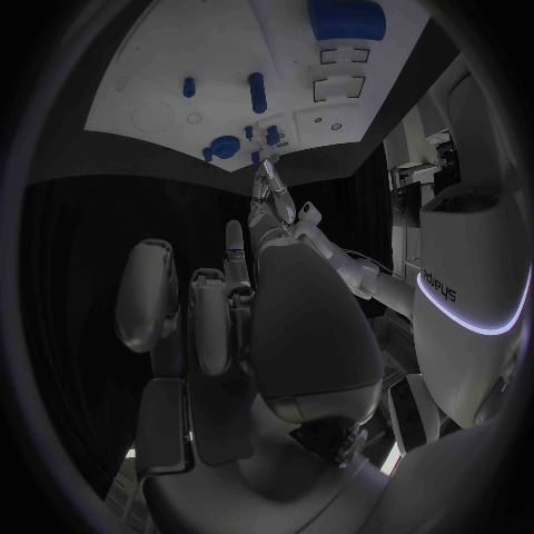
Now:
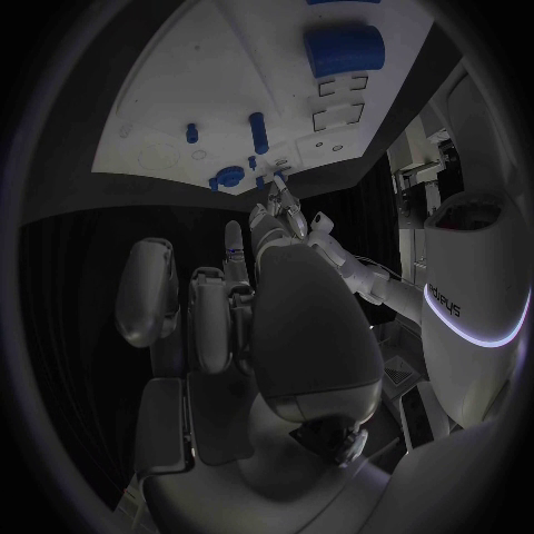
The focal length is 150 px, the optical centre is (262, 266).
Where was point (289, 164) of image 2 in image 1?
[287, 139]
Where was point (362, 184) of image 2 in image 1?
[358, 177]
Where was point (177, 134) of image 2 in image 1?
[174, 90]
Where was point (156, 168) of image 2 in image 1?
[149, 130]
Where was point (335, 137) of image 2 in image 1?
[334, 114]
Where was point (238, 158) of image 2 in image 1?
[234, 126]
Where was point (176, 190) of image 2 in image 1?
[168, 160]
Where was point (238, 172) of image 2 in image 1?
[233, 143]
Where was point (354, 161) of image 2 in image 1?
[351, 146]
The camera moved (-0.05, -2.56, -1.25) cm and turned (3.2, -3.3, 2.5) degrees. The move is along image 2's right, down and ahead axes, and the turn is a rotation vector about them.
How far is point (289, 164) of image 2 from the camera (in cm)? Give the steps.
Match in image 1: (287, 139)
Lens distortion: too large to triangulate
Depth by eye ≈ 30.7 cm
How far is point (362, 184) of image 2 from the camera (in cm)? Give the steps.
Match in image 1: (358, 177)
Lens distortion: too large to triangulate
Depth by eye ≈ 113.7 cm
